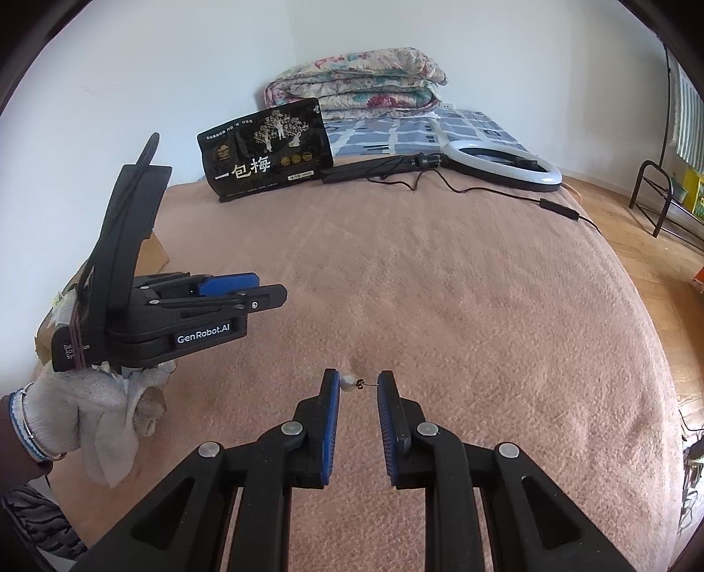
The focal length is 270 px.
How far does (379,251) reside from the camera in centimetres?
27.9

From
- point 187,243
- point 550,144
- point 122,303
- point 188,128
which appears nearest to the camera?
point 122,303

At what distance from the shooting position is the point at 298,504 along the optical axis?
0.13m

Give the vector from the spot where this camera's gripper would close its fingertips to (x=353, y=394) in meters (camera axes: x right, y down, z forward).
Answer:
(-0.001, 0.025, 0.051)

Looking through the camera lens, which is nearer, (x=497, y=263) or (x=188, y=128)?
(x=497, y=263)

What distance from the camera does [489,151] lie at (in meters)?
0.50

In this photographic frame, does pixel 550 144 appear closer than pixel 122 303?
No

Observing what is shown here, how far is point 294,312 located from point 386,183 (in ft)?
0.92

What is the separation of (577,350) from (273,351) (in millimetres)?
257

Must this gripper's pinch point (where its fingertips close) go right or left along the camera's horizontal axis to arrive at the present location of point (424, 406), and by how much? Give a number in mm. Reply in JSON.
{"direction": "right", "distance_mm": 46}

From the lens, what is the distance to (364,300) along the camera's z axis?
0.775 feet

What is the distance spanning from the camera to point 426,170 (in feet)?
1.36

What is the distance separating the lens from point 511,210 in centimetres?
31.7

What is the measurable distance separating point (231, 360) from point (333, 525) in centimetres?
15.3

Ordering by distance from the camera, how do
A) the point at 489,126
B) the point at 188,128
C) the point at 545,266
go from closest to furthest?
the point at 545,266 < the point at 188,128 < the point at 489,126

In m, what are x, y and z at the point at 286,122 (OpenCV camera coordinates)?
(-0.115, -0.313, 0.374)

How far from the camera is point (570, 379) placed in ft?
0.51

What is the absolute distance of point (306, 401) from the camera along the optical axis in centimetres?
9.4

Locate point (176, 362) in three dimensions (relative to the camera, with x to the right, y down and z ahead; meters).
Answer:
(-0.168, 0.053, 0.213)

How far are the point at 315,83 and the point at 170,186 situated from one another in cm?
70.4

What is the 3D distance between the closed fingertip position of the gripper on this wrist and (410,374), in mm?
69

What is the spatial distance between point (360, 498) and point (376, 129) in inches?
37.56

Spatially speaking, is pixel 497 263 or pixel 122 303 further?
pixel 497 263

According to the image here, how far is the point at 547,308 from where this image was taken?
0.20 meters

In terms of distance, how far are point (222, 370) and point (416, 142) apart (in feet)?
2.27

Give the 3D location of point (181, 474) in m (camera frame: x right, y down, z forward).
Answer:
(-0.046, 0.046, 0.052)

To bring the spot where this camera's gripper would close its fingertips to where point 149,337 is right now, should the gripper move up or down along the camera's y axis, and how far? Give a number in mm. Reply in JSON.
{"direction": "up", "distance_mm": 22}
